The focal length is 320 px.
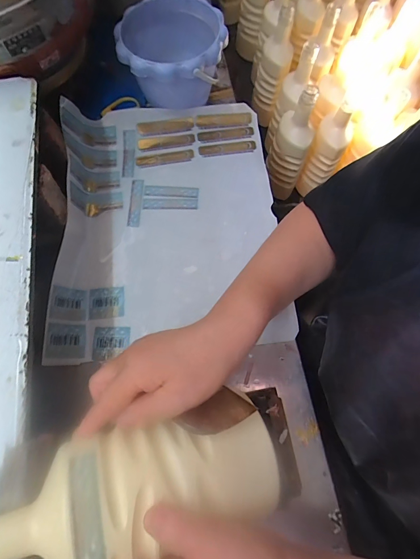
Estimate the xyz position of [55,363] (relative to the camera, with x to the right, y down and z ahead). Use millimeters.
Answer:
(-195, 106, 405)

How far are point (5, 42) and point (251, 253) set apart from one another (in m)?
0.38

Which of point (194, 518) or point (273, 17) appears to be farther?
point (273, 17)

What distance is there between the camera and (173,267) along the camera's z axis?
0.45m

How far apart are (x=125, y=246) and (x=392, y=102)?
54.2cm

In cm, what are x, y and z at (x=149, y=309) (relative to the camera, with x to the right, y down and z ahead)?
(-8.2, 4.1, 43.8)

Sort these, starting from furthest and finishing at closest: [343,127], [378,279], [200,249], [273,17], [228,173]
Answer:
[273,17]
[343,127]
[228,173]
[200,249]
[378,279]

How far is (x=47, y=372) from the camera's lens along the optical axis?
15.68 inches

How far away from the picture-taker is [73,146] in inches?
18.88

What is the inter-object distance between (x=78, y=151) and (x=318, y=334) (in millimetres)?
439

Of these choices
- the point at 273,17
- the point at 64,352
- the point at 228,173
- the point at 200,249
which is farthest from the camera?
the point at 273,17

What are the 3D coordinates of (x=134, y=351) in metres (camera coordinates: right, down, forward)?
(-0.062, 0.059, 0.265)

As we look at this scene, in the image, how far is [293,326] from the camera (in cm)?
42.6

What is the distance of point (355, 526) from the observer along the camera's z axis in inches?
15.39

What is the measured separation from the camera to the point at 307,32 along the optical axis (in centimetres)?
81.2

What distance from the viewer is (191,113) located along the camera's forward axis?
1.714 ft

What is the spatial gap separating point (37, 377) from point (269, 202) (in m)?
0.40

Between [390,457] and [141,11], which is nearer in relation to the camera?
[390,457]

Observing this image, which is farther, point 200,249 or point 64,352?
point 200,249

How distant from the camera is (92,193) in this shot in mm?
494

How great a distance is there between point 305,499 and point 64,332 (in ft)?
1.21

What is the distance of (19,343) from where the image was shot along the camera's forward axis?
11.89 inches

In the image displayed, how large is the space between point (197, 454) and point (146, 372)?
0.252ft
